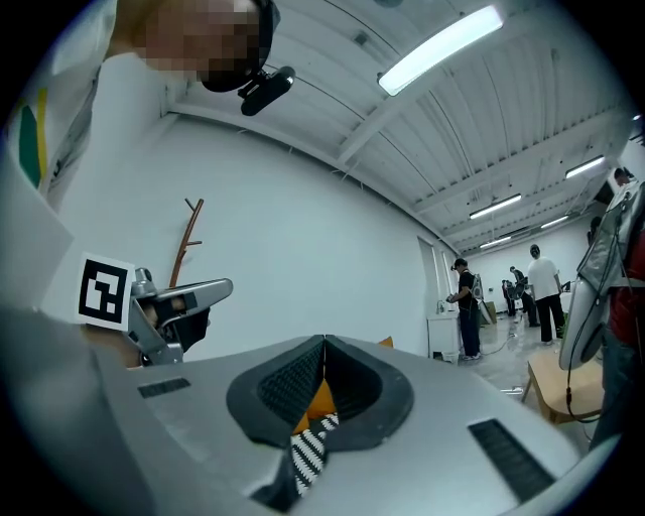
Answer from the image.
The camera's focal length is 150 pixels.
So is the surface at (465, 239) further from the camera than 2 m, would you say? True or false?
true
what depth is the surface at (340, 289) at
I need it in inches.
54.0
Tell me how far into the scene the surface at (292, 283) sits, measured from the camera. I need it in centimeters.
113.9
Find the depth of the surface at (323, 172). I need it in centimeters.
170.9
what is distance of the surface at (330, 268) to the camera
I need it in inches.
54.1
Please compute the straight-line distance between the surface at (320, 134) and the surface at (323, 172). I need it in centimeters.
45.2
